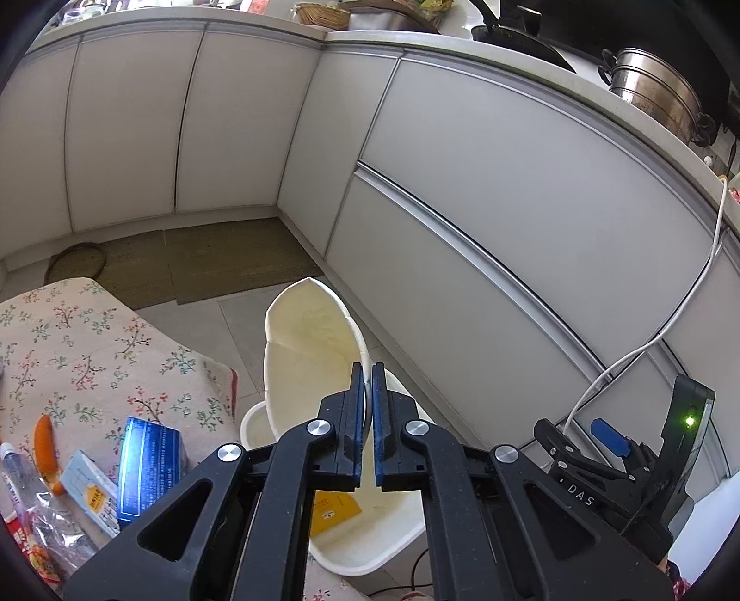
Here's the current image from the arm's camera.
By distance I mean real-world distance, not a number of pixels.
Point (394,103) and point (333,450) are 678 mm apart.
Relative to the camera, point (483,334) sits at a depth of 507 mm.
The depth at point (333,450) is 73 mm.
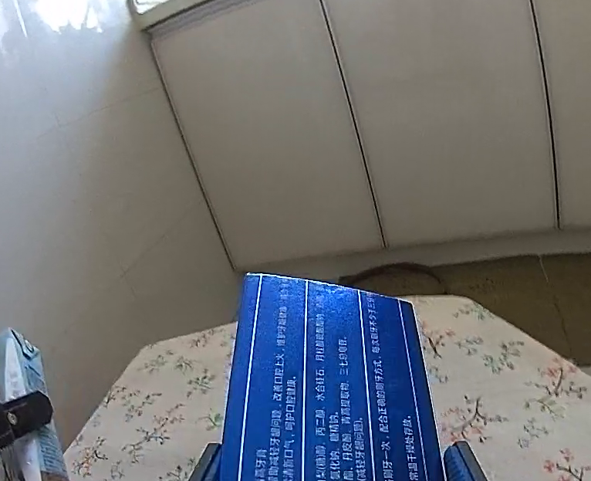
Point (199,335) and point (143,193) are 445 mm apart.
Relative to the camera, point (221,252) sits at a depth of 1192 mm.
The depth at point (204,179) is 1132 mm.
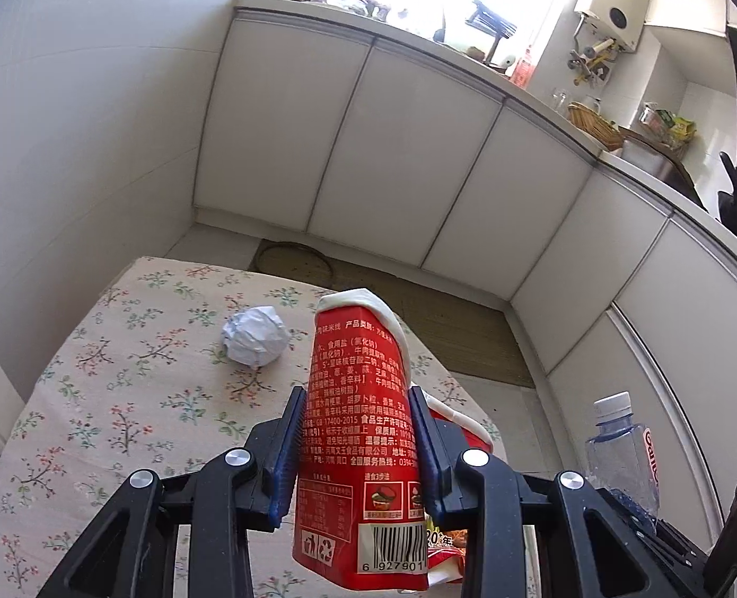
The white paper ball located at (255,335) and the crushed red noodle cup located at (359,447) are 273 mm apart.
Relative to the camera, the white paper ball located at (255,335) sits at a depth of 330 mm.
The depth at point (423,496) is 76 mm.
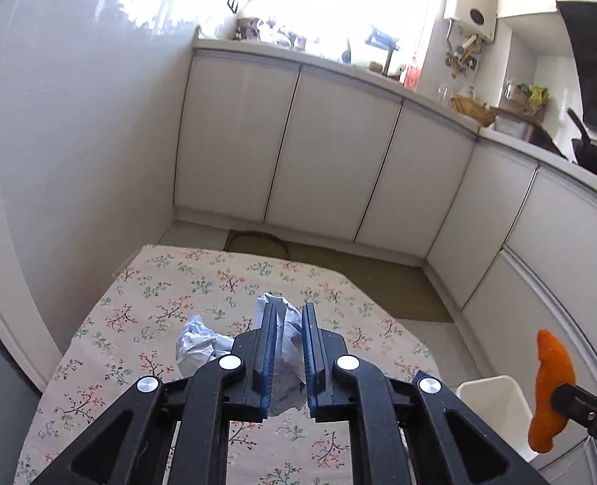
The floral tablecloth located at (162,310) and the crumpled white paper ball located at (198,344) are 315 mm apart.
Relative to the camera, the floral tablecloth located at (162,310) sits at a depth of 373 mm.
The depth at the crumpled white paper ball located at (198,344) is 113 mm.
